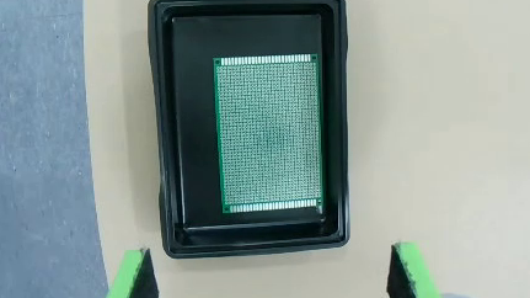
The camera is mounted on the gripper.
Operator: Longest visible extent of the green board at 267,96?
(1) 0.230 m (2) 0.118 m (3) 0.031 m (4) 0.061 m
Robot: 2
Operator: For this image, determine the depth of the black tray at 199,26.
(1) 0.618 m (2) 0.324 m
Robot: 2
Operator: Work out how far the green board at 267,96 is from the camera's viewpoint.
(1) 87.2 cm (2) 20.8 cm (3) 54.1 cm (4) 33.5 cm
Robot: 4
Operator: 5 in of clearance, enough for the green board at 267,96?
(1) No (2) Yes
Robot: 2
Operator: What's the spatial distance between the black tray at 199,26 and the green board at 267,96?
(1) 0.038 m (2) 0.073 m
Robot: 2
